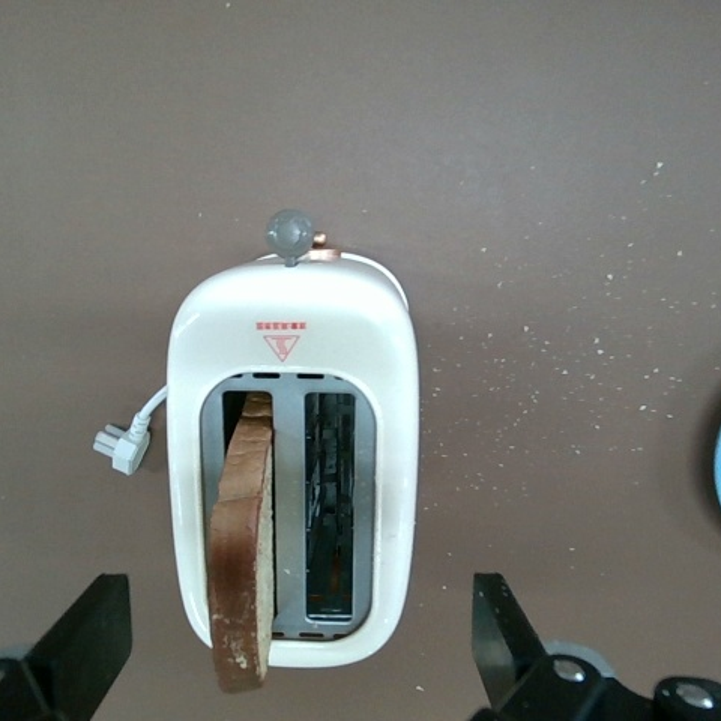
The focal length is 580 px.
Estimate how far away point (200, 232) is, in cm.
43.1
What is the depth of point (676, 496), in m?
0.457
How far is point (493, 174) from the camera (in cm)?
41.3
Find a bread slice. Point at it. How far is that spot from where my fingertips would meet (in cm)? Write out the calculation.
Where the fingertips would meet: at (303, 586), depth ≈ 16.4 cm
Bread slice: at (239, 533), depth ≈ 22.9 cm
Ahead = object depth - fingertip depth = 22.9 - 16.4 = 6.5 cm
Right of the fingertips ≈ -2.9 cm
Down from the fingertips ≈ 0.4 cm
Distance = √(ahead² + right² + down²) = √(6.5² + (-2.9)² + 0.4²) = 7.1 cm
